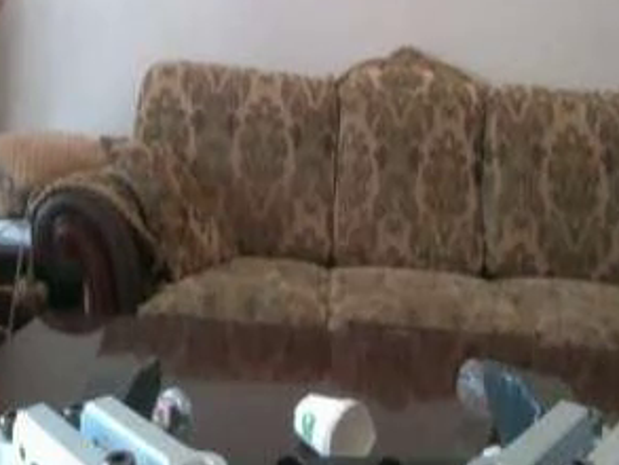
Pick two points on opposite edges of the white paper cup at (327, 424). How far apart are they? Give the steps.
True size ~ 11.6 cm
Edges: (294, 424), (372, 424)
Size in pixels = 372 - 294 = 78 px
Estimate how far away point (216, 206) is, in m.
2.515
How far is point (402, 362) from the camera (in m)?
1.346
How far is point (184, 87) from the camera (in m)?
2.594
